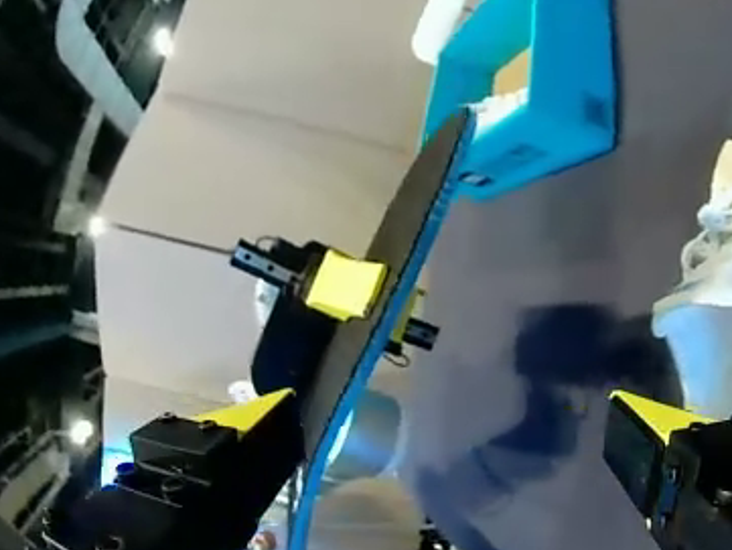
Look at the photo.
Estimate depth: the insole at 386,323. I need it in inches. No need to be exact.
6 inches
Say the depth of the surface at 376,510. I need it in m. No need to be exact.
2.06 meters
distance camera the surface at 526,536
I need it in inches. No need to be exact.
19 inches
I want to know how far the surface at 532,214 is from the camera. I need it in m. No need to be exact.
0.62 meters
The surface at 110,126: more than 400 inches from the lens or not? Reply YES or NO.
NO
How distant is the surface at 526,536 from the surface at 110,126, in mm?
6503 millimeters
